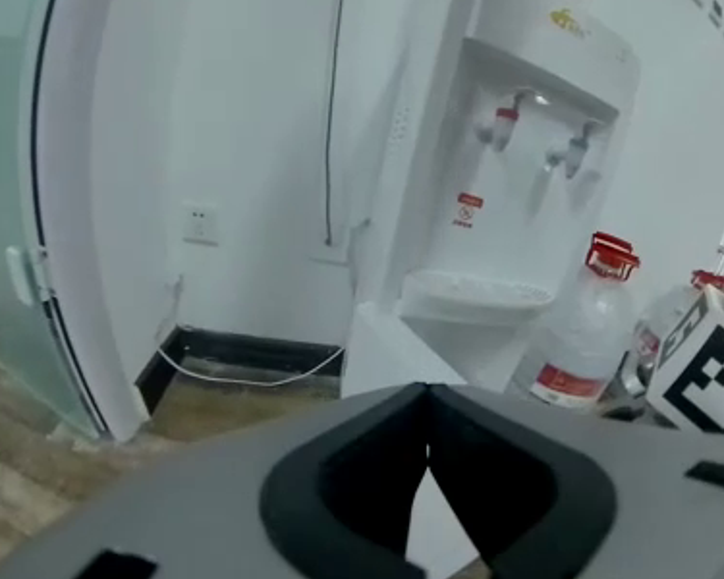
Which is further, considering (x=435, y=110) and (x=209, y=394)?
(x=209, y=394)

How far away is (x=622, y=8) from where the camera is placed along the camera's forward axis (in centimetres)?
33.5

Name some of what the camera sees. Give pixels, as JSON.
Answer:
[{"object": "dispenser", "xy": [518, 139]}]

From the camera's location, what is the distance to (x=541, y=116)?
286mm

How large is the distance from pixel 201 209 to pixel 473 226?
542 millimetres

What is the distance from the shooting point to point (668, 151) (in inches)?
20.16

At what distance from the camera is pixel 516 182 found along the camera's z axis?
0.330m

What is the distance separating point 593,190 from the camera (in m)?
0.313

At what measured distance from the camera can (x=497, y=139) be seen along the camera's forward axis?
0.264 meters

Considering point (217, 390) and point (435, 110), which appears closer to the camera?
point (435, 110)

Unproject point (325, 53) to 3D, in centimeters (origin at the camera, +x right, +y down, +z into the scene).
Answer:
(-8.4, -42.5, 43.2)

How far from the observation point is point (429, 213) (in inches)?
13.65

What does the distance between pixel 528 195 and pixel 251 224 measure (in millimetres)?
525

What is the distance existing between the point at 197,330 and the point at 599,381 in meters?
0.981

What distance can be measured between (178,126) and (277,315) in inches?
18.26

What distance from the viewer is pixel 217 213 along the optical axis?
0.582m

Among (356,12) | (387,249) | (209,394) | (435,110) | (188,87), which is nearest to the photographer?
(435,110)

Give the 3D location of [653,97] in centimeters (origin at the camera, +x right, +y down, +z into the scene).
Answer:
(78.7, -50.9, 44.3)
